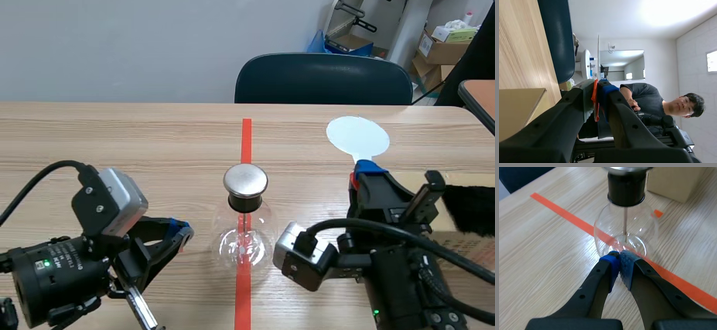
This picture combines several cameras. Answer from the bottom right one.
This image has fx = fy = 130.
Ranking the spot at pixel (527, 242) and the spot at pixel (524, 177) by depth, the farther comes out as the spot at pixel (524, 177).
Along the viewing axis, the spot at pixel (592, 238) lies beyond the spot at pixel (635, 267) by 16.4 centimeters.
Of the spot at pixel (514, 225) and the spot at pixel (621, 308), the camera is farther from the spot at pixel (514, 225).
